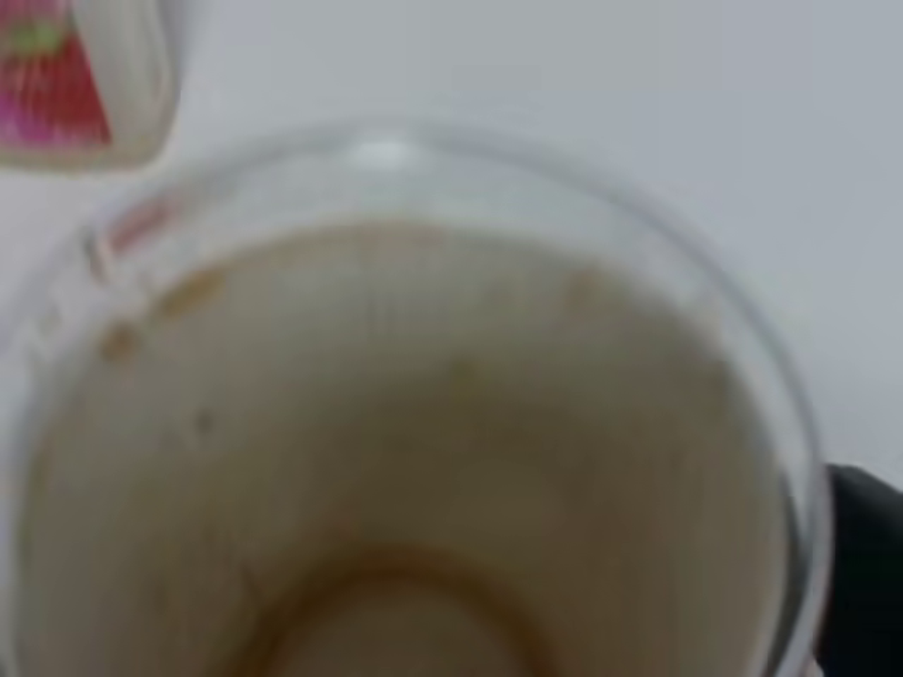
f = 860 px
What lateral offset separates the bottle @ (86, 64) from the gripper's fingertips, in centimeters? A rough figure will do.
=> left 9 cm
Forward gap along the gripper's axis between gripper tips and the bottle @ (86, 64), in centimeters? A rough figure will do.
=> 12 cm
